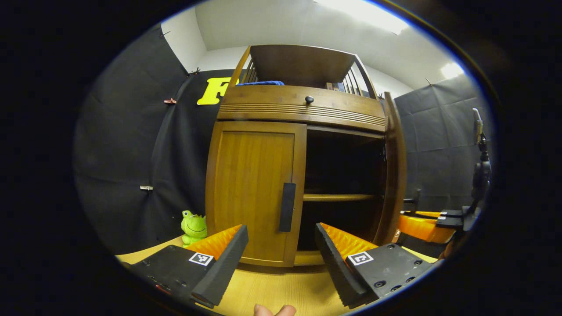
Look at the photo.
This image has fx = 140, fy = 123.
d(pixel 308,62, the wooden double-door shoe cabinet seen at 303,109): 20.6 inches
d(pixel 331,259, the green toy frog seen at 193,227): 22.8 inches
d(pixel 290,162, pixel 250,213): 8.0 inches
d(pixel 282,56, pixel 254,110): 20.8 inches
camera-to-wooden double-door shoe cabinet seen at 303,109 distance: 15.6 inches
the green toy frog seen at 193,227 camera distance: 17.1 inches
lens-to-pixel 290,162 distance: 15.1 inches
